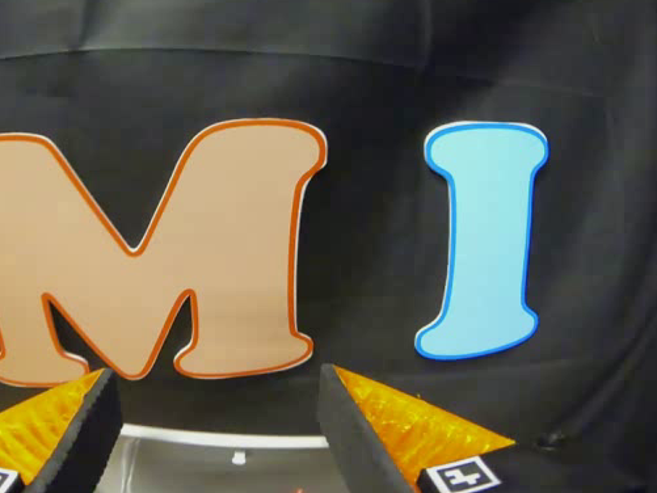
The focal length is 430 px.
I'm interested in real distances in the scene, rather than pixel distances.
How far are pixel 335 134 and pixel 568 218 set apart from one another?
1.001 ft

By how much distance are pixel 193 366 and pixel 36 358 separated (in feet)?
0.531

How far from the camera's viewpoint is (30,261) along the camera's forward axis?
292 mm

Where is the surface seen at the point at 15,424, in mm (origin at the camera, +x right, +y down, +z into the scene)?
(-82, 62, 85)

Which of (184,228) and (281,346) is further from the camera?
(281,346)

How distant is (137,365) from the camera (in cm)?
36.9

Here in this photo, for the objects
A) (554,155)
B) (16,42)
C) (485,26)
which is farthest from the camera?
(554,155)

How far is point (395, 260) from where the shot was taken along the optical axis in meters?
0.421

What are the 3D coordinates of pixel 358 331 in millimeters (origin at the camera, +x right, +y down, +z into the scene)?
(34, 100, 433)

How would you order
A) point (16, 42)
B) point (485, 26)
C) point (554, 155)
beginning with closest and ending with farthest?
1. point (16, 42)
2. point (485, 26)
3. point (554, 155)

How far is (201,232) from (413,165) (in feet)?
0.698

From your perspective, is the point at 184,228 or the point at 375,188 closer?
the point at 184,228

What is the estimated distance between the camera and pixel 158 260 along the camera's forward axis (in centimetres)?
33.3

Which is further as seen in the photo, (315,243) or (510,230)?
(510,230)

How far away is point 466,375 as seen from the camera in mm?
470

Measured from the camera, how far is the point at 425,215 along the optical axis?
416 millimetres

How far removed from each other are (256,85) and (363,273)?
223mm

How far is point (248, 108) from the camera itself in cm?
32.1

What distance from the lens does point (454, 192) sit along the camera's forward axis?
0.413m

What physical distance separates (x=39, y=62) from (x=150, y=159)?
140mm

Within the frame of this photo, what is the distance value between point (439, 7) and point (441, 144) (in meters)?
0.163

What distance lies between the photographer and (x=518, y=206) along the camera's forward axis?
427 mm

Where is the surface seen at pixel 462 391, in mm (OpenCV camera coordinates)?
(173, 203, 475)
